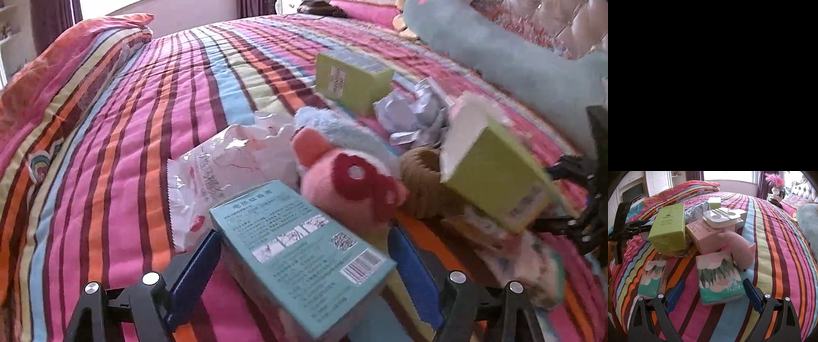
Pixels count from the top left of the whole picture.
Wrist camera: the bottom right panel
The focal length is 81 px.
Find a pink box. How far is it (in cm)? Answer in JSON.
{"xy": [707, 236], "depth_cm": 12.1}
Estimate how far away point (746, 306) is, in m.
0.089
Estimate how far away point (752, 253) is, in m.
0.102
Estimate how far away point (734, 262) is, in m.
0.114
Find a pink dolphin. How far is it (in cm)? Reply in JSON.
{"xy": [738, 250], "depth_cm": 10.5}
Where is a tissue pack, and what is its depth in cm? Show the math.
Position in the image: (719, 277)
Opposite edges: (698, 282), (738, 273)
Span in pixels = sqrt((738 - 698)^2 + (282 - 273)^2) = 41 px
Physical span ≈ 5.3 cm
Depth = focal length * physical span / span in pixels = 81 * 5.3 / 41 = 10.5 cm
